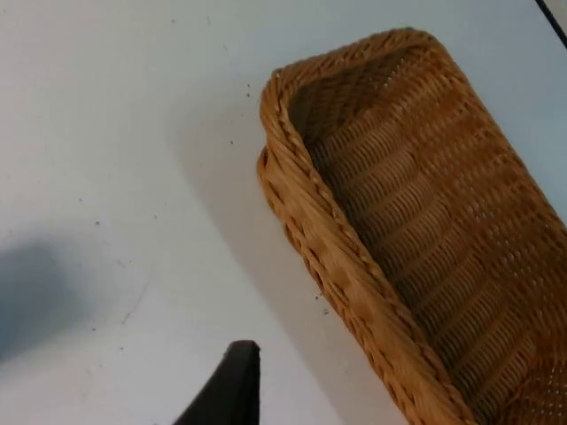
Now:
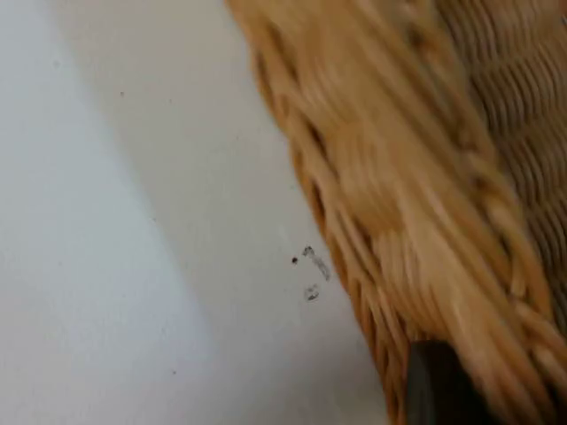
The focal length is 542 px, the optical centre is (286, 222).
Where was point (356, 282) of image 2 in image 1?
[339, 307]
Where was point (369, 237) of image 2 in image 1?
[342, 288]
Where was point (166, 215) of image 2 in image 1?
[262, 288]
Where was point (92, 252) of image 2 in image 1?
[240, 303]
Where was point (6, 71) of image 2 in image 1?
[206, 241]
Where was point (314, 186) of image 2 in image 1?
[318, 271]
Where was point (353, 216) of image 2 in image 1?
[335, 280]
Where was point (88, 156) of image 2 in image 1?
[234, 268]
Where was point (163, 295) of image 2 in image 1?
[265, 318]
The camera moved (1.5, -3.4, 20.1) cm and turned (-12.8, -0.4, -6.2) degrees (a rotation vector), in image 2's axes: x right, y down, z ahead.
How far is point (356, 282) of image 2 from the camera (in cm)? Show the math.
In image 1: (339, 307)
Lens distortion: small
With the camera's turn undone = (339, 307) rotated by (12.8, 0.4, 6.2) degrees = (339, 191)
Parallax in y = 191 - 282 = -91 px
Pixels from centre = 191 - 222 = -31 px
Depth = (focal length * move down - pixels from centre * move ahead) / parallax = (542 * (-3.4) - (-31) * 20.1) / (-91) = (-1842.8 - (-623.1)) / (-91) = -1219.7 / (-91) = 13.4 cm
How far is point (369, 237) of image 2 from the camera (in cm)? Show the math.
In image 1: (342, 288)
Lens distortion: small
With the camera's turn undone = (342, 288) rotated by (12.8, 0.4, 6.2) degrees = (345, 173)
Parallax in y = 173 - 237 = -64 px
Pixels from centre = 173 - 222 = -49 px
Depth = (focal length * move down - pixels from centre * move ahead) / parallax = (542 * (-3.4) - (-49) * 20.1) / (-64) = (-1842.8 - (-984.9)) / (-64) = -857.9 / (-64) = 13.4 cm
